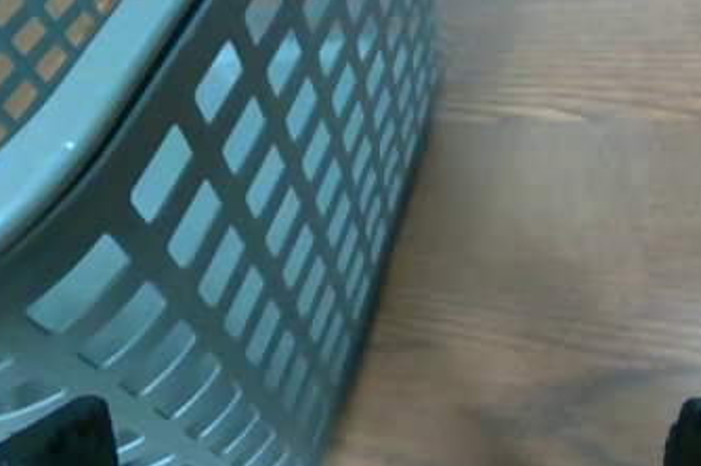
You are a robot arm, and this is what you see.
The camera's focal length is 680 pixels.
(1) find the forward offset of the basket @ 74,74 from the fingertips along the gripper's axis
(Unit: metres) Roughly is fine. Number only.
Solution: 0.07
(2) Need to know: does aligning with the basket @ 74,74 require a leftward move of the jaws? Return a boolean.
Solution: True
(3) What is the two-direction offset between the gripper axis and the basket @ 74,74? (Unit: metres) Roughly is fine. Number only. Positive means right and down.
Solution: (-0.06, -0.03)
